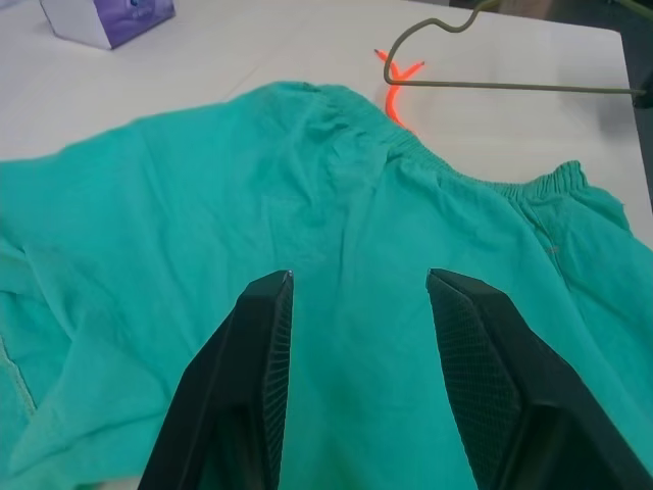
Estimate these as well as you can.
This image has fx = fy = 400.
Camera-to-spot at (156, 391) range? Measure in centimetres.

19.2

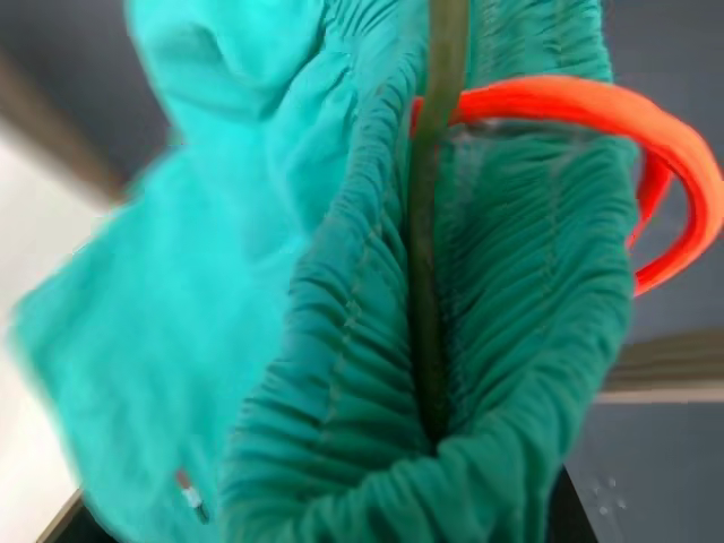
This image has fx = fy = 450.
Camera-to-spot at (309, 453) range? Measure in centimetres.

6.5

